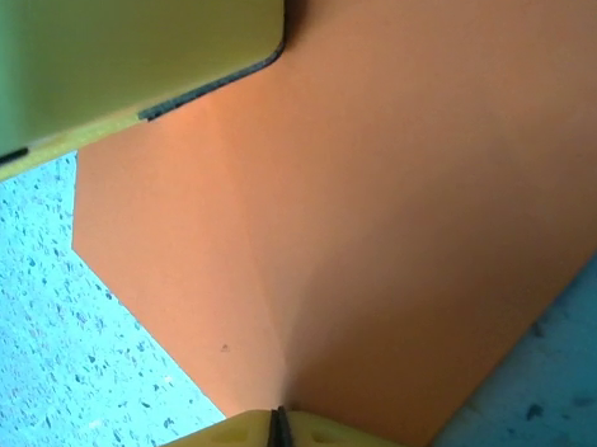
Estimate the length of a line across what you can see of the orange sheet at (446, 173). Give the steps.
Actual span ≈ 4.8 cm
Edge pixels: (289, 20), (562, 286)
Span in the image = √((562 − 289)² + (286 − 20)²) = 381 px
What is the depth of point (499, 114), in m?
0.054
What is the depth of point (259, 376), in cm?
9.5
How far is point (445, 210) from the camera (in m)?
0.061
